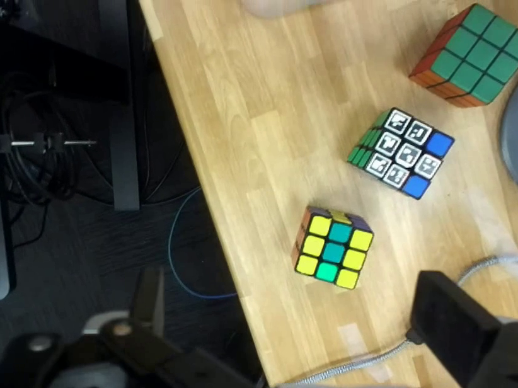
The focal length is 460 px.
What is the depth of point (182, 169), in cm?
119.9
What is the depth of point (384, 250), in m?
0.444
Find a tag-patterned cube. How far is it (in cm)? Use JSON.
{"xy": [399, 152], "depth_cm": 37.0}
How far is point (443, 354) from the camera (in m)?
0.141
